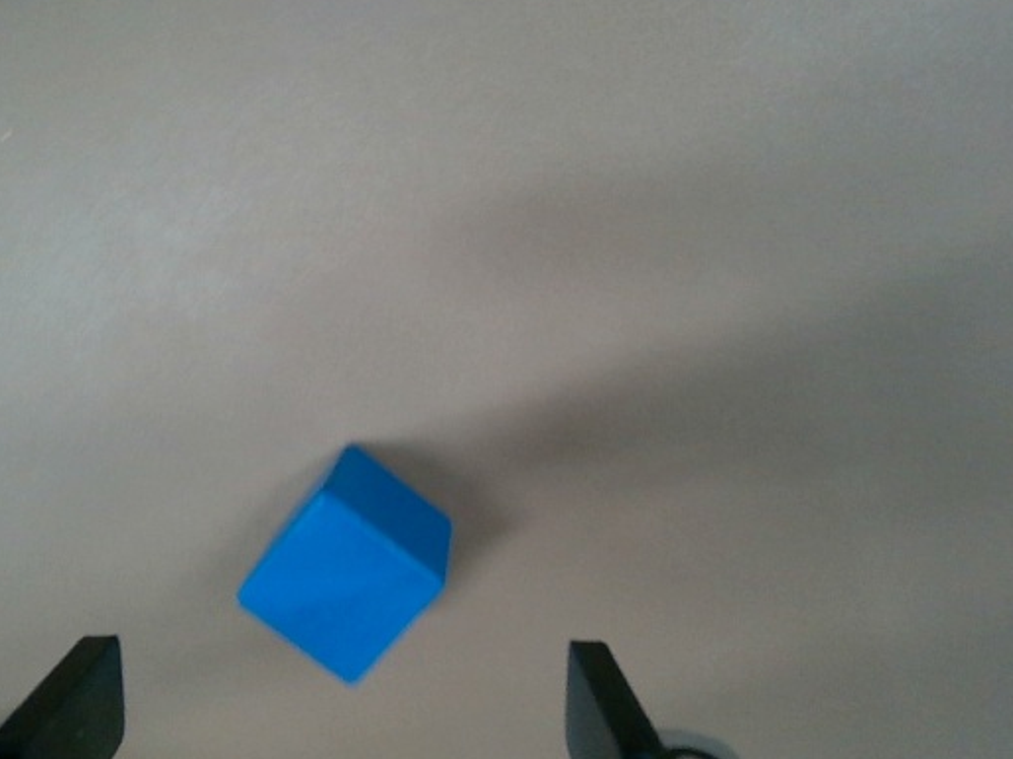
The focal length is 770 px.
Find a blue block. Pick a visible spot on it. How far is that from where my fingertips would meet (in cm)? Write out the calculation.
Where the fingertips would meet: at (352, 661), depth ~ 16.4 cm
Blue block: at (355, 562), depth ~ 23.3 cm
Forward = object depth - fingertip depth = 23.3 - 16.4 = 6.9 cm
Right of the fingertips ~ -0.4 cm
Down from the fingertips ~ -0.5 cm
Straight-line distance = sqrt(forward**2 + right**2 + down**2) = sqrt(6.9**2 + (-0.4)**2 + (-0.5)**2) = 6.9 cm
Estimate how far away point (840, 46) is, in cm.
23.1
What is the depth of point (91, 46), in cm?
25.2
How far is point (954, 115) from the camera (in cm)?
23.3
